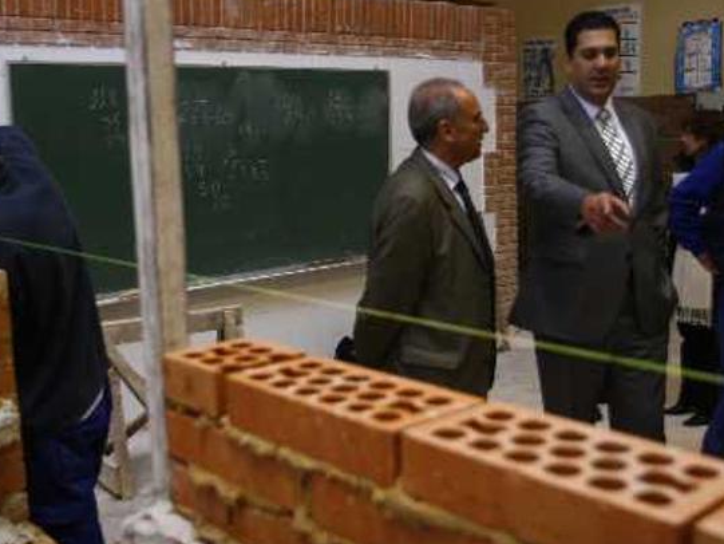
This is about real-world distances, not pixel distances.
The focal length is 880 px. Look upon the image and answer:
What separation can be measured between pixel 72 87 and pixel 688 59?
521 centimetres

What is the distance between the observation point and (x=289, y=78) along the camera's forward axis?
5.14 metres

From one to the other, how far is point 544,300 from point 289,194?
2.76 m

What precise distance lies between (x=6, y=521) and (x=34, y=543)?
111 millimetres

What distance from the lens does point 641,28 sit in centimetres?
761

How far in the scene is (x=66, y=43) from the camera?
427 centimetres

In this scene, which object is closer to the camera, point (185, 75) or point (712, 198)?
point (712, 198)

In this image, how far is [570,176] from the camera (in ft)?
9.01

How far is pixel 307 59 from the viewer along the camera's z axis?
521 centimetres

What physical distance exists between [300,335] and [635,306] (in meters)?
3.05

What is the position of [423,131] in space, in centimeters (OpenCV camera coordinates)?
(18, -42, 261)

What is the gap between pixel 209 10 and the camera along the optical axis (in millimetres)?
4724

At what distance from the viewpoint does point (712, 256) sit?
10.8 ft

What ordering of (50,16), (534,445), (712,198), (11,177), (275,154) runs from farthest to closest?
(275,154) → (50,16) → (712,198) → (11,177) → (534,445)

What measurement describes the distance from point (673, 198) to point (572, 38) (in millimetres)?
962

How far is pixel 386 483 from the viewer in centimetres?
116

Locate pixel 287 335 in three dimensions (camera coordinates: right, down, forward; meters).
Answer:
(-0.46, 0.39, 5.43)

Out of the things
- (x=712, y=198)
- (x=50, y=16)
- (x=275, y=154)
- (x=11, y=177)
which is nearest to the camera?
(x=11, y=177)

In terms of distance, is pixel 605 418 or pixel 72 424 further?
pixel 605 418

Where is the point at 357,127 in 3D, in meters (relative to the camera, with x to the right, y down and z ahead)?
(-0.02, -0.91, 5.55)

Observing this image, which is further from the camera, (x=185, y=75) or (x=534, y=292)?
(x=185, y=75)

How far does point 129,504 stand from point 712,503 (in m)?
3.34

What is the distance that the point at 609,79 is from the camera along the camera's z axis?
2.77m
